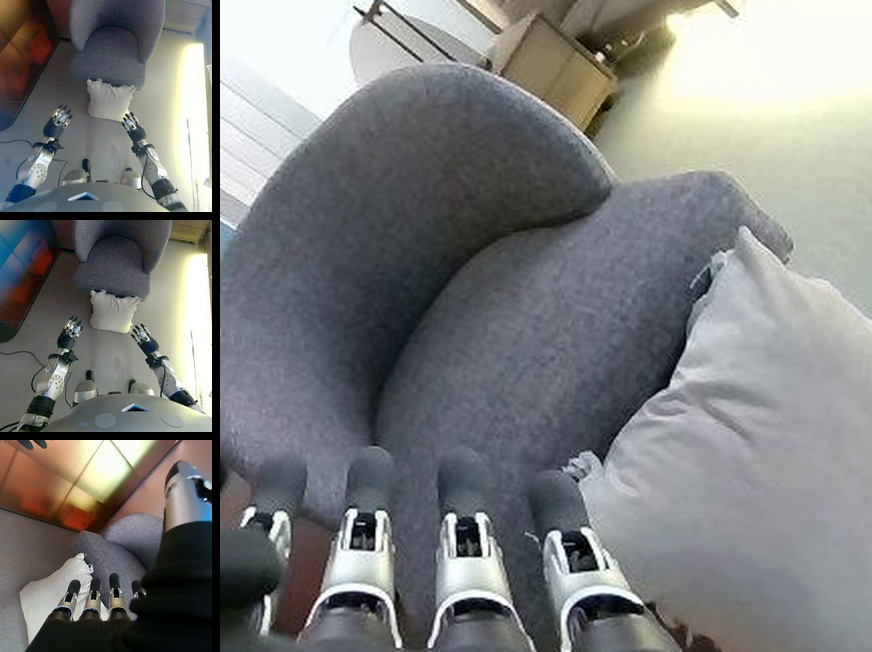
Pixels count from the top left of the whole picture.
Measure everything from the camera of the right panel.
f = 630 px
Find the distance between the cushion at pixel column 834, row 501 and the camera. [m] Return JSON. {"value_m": 0.666}
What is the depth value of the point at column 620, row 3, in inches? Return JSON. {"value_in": 76.6}
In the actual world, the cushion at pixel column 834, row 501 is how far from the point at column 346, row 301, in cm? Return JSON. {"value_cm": 86.4}
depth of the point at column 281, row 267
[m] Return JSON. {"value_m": 1.164}
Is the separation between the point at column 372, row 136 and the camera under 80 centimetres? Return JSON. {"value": false}
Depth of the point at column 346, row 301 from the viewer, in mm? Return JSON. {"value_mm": 1197}
